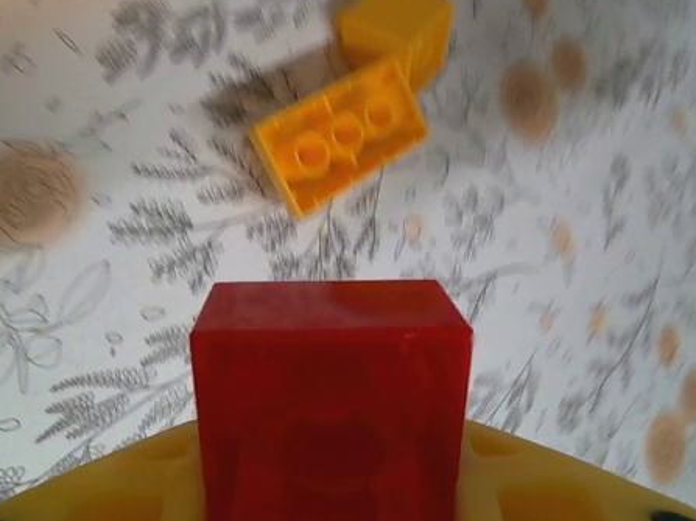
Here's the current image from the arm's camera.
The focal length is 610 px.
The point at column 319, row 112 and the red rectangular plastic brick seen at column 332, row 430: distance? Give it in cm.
14.1 centimetres.
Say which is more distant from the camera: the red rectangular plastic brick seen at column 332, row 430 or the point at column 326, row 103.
The point at column 326, row 103.
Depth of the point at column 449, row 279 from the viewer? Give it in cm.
25.2 centimetres.
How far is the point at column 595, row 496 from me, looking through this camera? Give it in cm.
6.9 centimetres.
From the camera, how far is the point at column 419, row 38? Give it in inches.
8.3 inches.
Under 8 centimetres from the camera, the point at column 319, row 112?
Nope.
